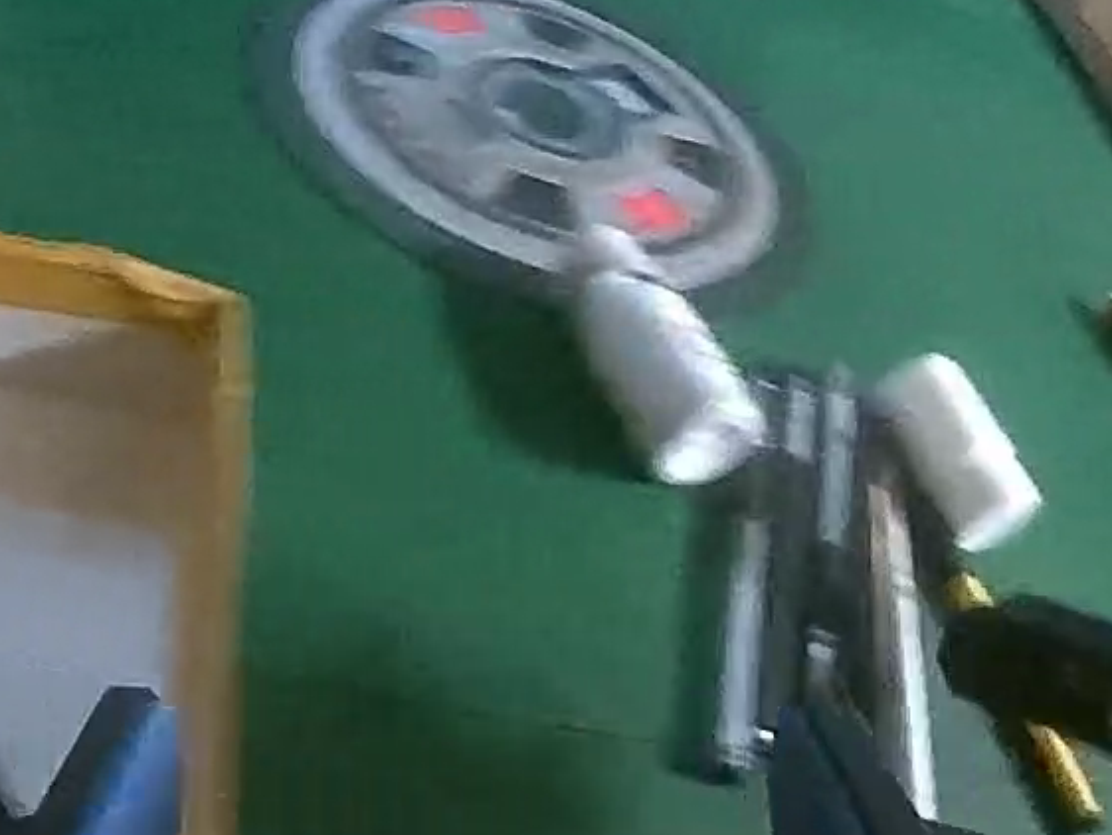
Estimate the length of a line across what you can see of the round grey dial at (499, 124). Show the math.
Real size ~ 20.0 cm
Endpoints: (285, 58), (778, 210)
Apparent size = sqrt((778 - 285)**2 + (210 - 58)**2) = 516 px
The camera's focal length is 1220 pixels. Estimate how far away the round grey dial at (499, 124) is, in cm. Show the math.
Depth = focal length * real size / apparent size = 1220 * 20.0 / 516 = 47.3 cm
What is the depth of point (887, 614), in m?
0.32
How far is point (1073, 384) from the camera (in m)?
0.46
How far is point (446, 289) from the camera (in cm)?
37.2
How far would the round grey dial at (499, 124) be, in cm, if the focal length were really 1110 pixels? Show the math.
Depth = focal length * real size / apparent size = 1110 * 20.0 / 516 = 43.0 cm
